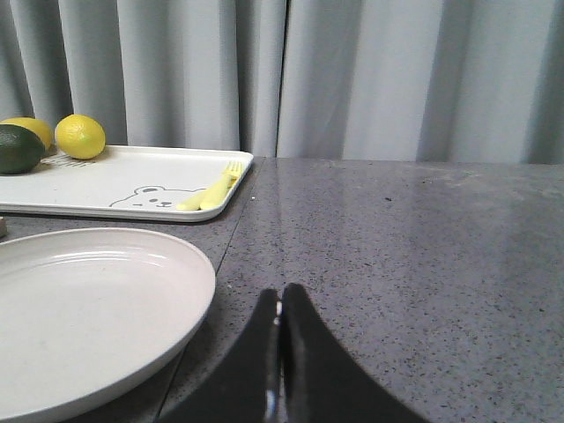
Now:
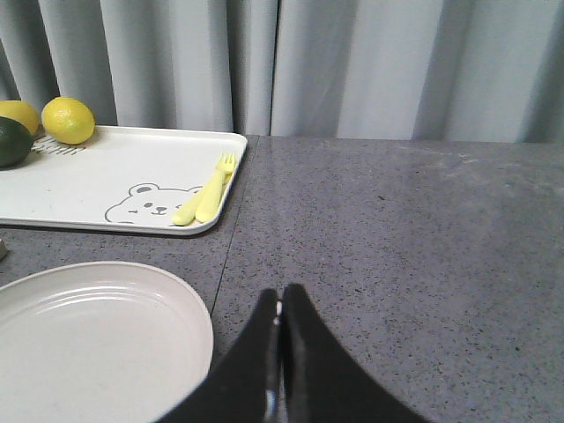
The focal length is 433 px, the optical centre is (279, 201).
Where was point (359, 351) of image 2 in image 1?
[371, 309]
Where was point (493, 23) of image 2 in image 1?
[488, 47]
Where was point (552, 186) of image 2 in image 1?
[560, 193]
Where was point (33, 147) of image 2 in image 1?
[44, 161]
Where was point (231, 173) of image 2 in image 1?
[237, 179]
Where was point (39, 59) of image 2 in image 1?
[57, 85]
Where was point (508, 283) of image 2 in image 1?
[525, 261]
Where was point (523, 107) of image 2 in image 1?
[523, 128]
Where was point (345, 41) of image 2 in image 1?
[347, 66]
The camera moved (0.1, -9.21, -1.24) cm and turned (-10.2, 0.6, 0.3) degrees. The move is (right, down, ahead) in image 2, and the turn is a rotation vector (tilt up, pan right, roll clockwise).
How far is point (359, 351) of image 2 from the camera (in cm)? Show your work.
Match in image 1: (371, 309)
Lens distortion: small
Corrected for the turn = (371, 309) rotated by (10.2, -0.6, -0.3) degrees = (364, 229)
Parallax in y = 229 - 351 = -122 px
Pixels from centre = 229 - 201 = 28 px
Depth = (focal length × move down - pixels from centre × move ahead) / parallax = (433 × (-9.21) - 28 × (-1.24)) / (-122) = (-3987.93 - (-34.72)) / (-122) = -3953.21 / (-122) = 32.4 cm
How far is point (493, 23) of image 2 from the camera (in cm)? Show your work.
Match in image 1: (488, 47)
Lens distortion: small
Corrected for the turn = (488, 47) rotated by (10.2, -0.6, -0.3) degrees = (499, -47)
Parallax in y = -47 - 23 = -70 px
Pixels from centre = -47 - 201 = -248 px
Depth = (focal length × move down - pixels from centre × move ahead) / parallax = (433 × (-9.21) - (-248) × (-1.24)) / (-70) = (-3987.93 - 307.52) / (-70) = -4295.45 / (-70) = 61.4 cm
